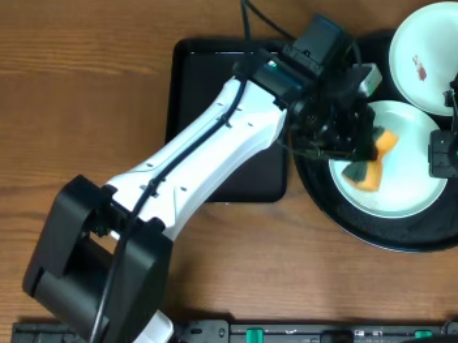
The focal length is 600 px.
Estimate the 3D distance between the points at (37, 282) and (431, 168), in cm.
52.3
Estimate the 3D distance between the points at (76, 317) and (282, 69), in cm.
28.6
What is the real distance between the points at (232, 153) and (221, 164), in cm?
1.7
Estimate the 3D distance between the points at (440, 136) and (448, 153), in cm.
2.5
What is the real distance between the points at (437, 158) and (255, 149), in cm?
34.5
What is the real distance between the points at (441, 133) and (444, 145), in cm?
1.6
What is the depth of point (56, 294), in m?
0.46
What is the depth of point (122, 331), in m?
0.45
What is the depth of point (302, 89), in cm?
57.9
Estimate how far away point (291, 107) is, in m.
0.57
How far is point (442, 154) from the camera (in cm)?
81.5
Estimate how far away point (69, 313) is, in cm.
45.7
